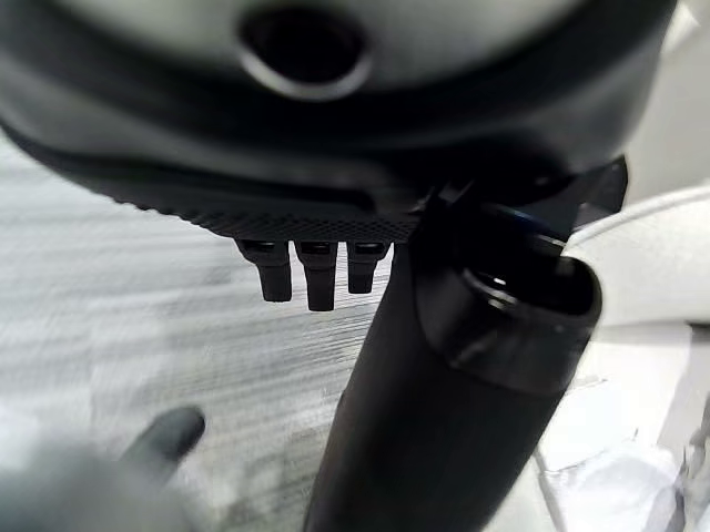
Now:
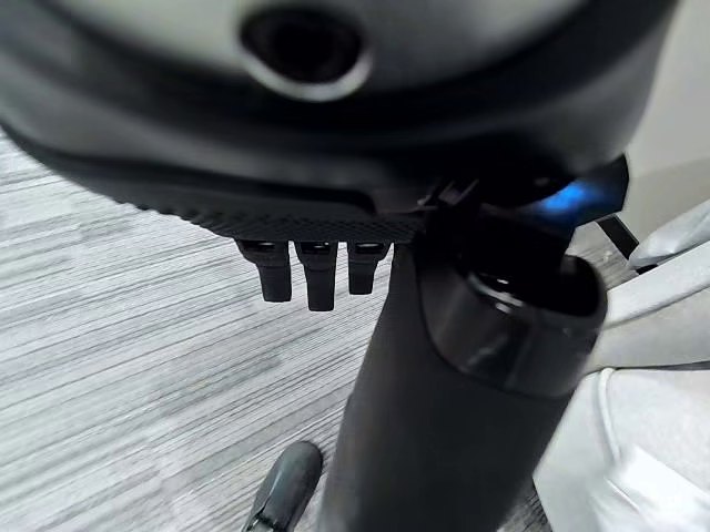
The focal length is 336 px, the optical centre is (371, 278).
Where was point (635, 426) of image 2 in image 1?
hidden
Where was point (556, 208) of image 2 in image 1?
on the gripper
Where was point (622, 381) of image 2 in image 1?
hidden
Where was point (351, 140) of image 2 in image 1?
on the gripper
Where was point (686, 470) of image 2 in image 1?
hidden
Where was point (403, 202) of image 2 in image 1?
on the gripper
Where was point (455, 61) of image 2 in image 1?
on the gripper
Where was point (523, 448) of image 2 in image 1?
on the gripper
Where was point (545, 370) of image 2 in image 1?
on the gripper
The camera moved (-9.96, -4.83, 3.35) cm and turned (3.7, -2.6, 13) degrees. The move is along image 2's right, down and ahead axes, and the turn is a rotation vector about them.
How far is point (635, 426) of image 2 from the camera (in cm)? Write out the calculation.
Same point in image 1: hidden, so can't triangulate
Depth by eye ~ 31.1 cm
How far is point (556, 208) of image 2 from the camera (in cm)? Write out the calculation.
Same point in image 1: it moves with the camera, so can't triangulate
Depth by eye ~ 6.0 cm
